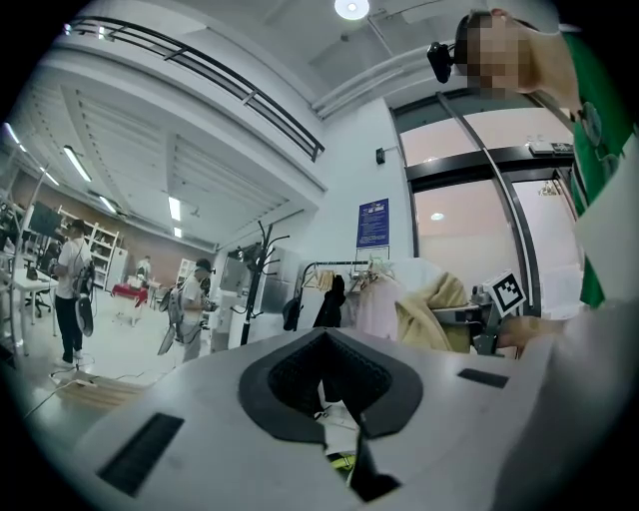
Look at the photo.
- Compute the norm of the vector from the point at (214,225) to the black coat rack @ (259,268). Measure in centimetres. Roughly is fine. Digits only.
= 373
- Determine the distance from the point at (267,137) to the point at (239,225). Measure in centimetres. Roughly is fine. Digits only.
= 278
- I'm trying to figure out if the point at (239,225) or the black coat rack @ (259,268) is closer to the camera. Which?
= black coat rack @ (259,268)
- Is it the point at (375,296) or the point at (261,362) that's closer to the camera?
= point at (261,362)
